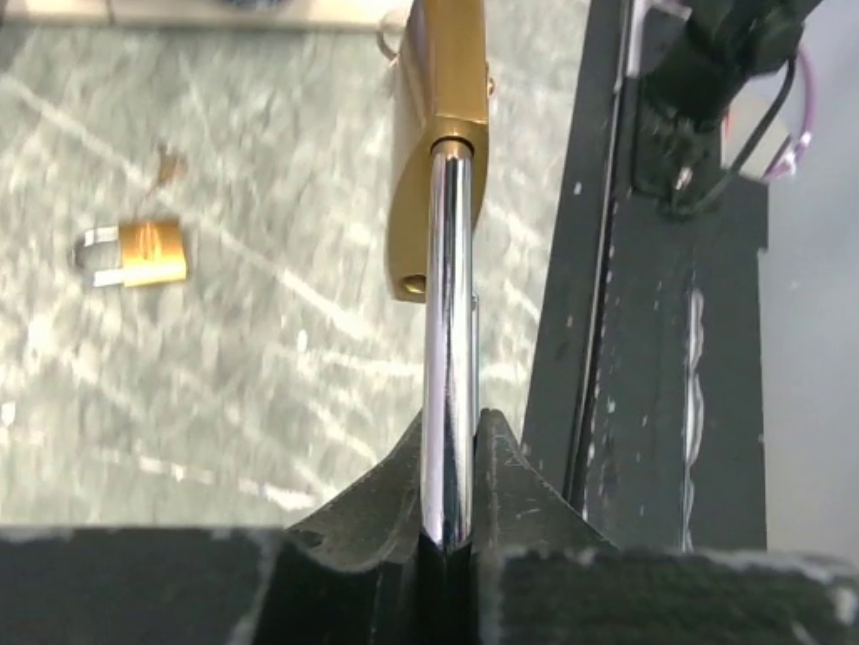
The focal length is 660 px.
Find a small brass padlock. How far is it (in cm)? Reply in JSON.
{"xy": [149, 245], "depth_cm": 35.4}
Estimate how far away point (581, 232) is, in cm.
45.2
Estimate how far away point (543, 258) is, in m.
0.43
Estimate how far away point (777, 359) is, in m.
0.45
